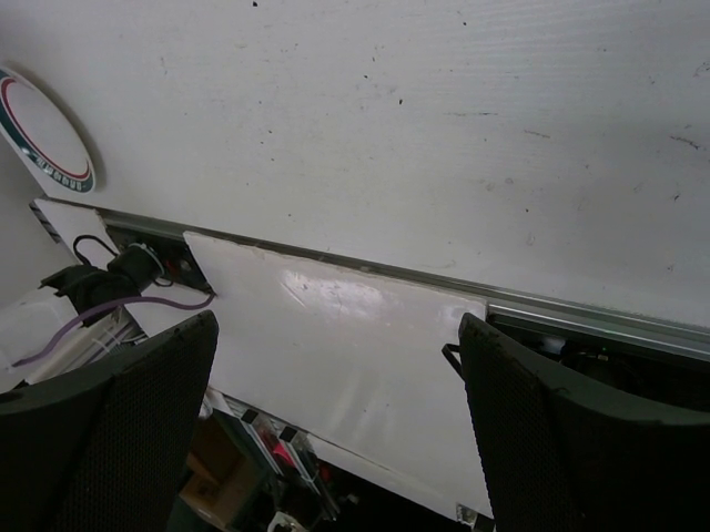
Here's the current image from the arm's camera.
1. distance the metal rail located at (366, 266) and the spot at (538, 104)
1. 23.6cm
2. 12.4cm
1
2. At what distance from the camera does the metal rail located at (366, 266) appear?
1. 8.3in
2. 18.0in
2
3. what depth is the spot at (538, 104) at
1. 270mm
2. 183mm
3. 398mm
1
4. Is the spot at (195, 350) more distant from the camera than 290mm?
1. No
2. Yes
1
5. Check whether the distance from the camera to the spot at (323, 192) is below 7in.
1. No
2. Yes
1
